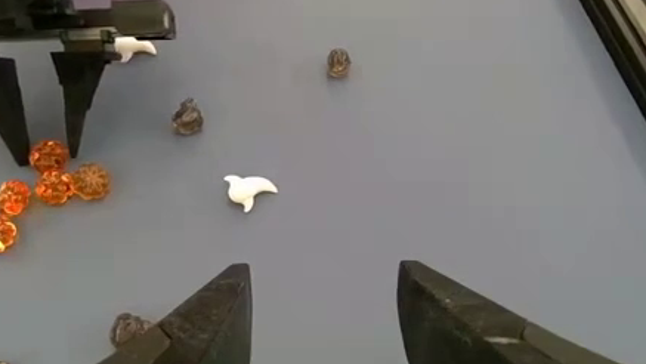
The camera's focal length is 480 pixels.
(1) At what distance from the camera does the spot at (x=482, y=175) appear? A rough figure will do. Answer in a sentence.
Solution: The photo places the spot at (x=482, y=175) at a depth of 34 cm.
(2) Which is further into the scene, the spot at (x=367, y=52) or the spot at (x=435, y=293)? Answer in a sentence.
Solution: When the spot at (x=367, y=52) and the spot at (x=435, y=293) are compared by camera distance, the farther is the spot at (x=367, y=52).
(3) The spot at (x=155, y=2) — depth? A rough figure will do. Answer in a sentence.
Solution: The depth of the spot at (x=155, y=2) is 27 cm.
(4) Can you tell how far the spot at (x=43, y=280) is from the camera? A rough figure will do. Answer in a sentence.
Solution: Along the camera's viewing axis, the spot at (x=43, y=280) is 27 cm out.
